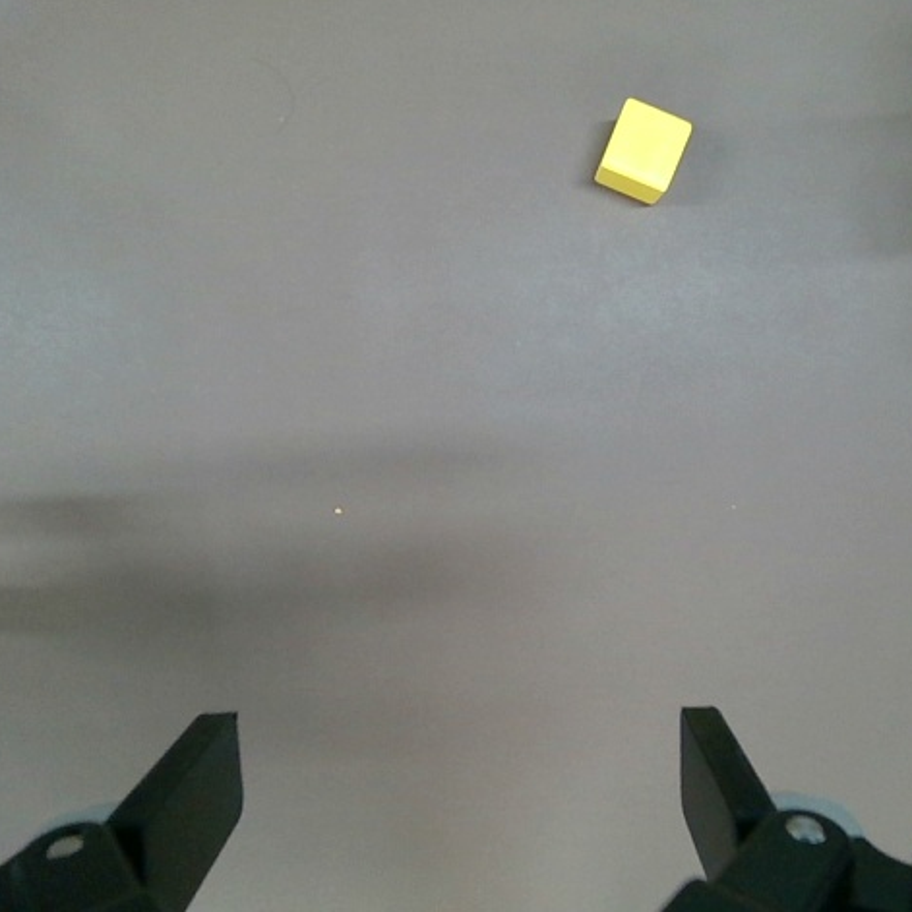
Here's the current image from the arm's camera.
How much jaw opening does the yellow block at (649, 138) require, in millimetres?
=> 48 millimetres
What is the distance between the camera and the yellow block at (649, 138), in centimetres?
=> 51.6 centimetres
